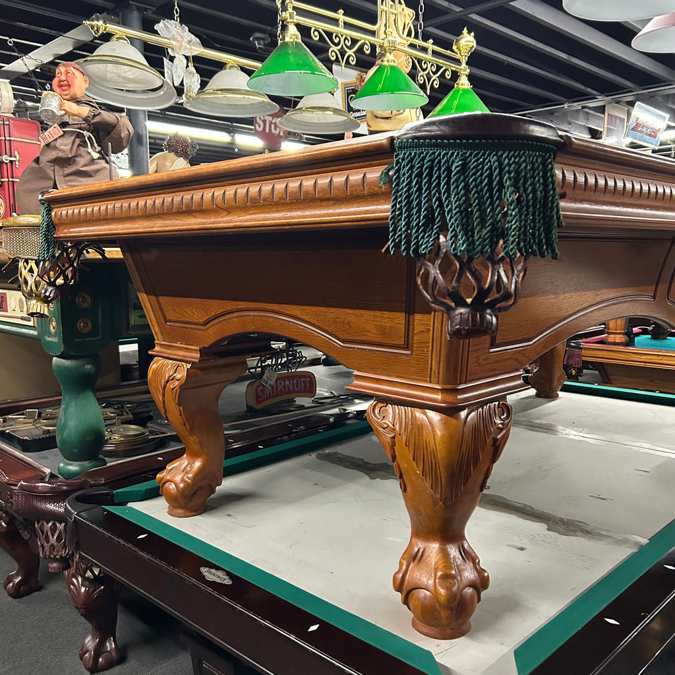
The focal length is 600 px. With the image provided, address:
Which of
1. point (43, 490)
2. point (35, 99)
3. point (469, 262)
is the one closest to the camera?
point (469, 262)

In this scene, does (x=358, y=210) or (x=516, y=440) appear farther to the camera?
(x=516, y=440)

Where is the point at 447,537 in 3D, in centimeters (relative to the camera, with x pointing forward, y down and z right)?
(81, 27, 15)

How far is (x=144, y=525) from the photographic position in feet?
3.94

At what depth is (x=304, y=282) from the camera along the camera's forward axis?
3.06ft

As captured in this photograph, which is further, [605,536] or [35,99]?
[35,99]

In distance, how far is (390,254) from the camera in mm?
737

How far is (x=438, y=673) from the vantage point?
2.36 feet

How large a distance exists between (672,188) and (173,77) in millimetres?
3154

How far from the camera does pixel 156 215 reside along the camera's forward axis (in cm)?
101

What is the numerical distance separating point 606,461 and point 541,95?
7.49m

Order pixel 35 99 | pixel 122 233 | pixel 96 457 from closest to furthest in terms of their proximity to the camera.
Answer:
pixel 122 233 < pixel 96 457 < pixel 35 99

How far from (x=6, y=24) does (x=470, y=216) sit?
6.13 m

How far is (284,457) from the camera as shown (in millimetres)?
1690

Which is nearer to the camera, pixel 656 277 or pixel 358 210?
pixel 358 210

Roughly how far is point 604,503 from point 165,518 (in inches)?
38.3

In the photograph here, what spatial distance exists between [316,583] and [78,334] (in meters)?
0.97

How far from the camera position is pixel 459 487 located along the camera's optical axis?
0.78 m

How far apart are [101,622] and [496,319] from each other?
1120 mm

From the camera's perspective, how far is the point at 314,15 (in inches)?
203

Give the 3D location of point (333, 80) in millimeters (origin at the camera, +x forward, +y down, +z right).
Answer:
(3066, -1322, -19)

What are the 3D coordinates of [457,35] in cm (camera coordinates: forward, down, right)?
(570, -288, 115)

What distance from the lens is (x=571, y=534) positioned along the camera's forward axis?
1.18 m
